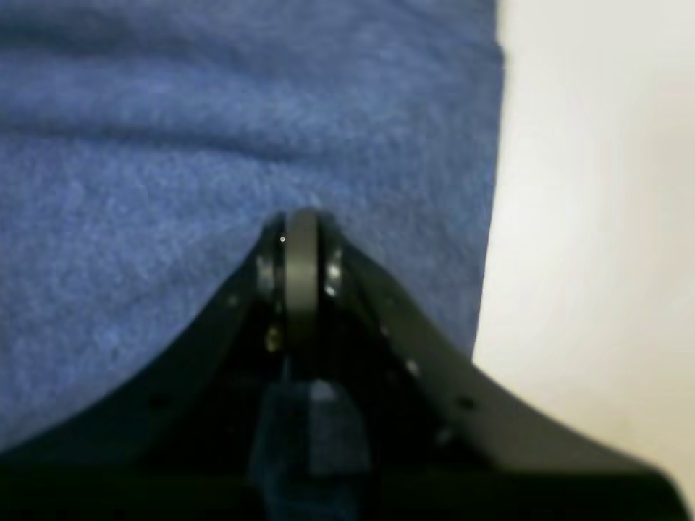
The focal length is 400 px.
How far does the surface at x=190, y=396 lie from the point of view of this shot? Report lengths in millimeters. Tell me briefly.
About 58 millimeters from the camera.
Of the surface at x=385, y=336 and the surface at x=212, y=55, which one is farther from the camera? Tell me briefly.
That's the surface at x=212, y=55.
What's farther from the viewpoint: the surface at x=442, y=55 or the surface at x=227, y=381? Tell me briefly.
The more distant is the surface at x=442, y=55.
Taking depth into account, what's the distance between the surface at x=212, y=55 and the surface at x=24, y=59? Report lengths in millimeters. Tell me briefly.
roughly 52 millimeters
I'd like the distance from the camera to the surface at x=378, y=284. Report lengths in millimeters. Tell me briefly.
Close to 89 millimeters.
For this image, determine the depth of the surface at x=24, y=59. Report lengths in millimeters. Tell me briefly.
Approximately 108 millimeters.
